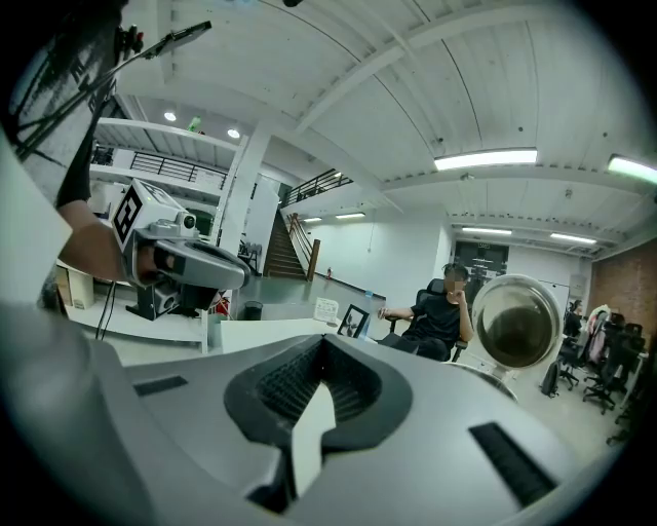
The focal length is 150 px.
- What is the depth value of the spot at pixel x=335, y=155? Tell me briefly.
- 2.23 metres from the camera.
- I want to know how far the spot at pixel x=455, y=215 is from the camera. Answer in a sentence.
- It's roughly 3.30 metres from the lens.
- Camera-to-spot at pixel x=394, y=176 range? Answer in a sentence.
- It's roughly 2.62 metres from the lens.
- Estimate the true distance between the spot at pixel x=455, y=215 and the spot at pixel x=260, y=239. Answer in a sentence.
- My estimate is 5.19 metres.
